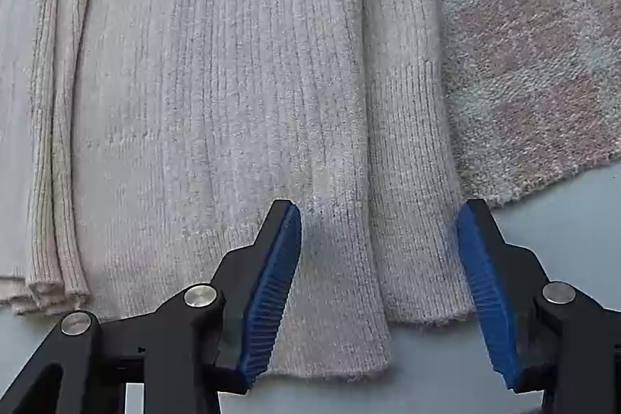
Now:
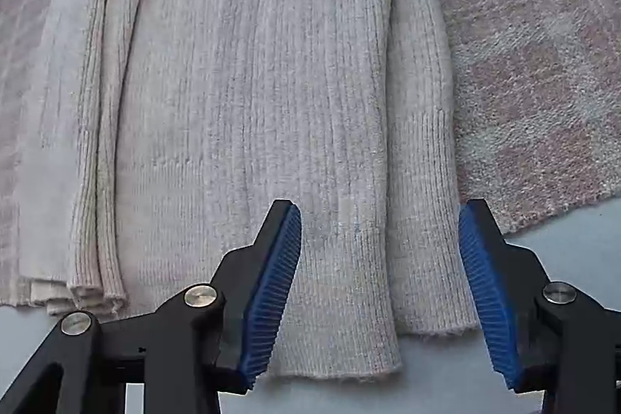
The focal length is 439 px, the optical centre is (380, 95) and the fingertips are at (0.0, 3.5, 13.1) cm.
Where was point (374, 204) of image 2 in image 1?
[354, 173]
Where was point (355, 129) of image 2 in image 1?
[328, 86]
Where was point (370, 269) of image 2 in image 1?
[353, 250]
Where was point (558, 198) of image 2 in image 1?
[565, 159]
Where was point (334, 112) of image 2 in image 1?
[304, 69]
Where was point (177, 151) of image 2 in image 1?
[134, 125]
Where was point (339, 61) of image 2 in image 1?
[309, 11]
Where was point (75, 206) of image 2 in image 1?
[31, 195]
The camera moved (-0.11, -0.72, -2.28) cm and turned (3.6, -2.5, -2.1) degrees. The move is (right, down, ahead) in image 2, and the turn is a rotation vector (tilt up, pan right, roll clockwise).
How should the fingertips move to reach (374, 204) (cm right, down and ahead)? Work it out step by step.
Match in image 1: (354, 173)
Lens distortion: small
Without the rotation = (354, 173) rotated by (-3.6, 2.5, 2.1) degrees = (370, 201)
Disparity in x = 370 − 374 = -4 px, too small to triangulate
Estimated depth ≈ 15.5 cm
Right of the camera = (x − centre x) × depth / focal length = (374 − 380) × 15.5 / 439 = -0.2 cm
Down from the camera = (y − centre y) × depth / focal length = (204 − 95) × 15.5 / 439 = 3.8 cm
Offset = (right, down, depth) − fingertips = (-0.2, 3.8, 15.5) − (0.0, 3.5, 13.1) = (-0.2, 0.3, 2.4) cm
Between the fingers? no
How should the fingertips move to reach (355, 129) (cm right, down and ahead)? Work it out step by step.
Match in image 1: (328, 86)
Lens distortion: small
Without the rotation = (328, 86) rotated by (-3.6, 2.5, 2.1) degrees = (347, 112)
Disparity in y = 112 − 129 = -17 px
Pixels from centre = 112 − 95 = 17 px
Depth = (focal length × move down − pixels from centre × move ahead) / disparity = (439 × (-0.72) − 17 × (-2.28)) / (-17) = (-316.08 − (-38.76)) / (-17) = -277.32 / (-17) = 16.3 cm
Right of the camera = (x − centre x) × depth / focal length = (355 − 380) × 16.3 / 439 = -0.9 cm
Down from the camera = (y − centre y) × depth / focal length = (129 − 95) × 16.3 / 439 = 1.3 cm
Offset = (right, down, depth) − fingertips = (-0.9, 1.3, 16.3) − (0.0, 3.5, 13.1) = (-0.9, -2.2, 3.2) cm
Between the fingers? no
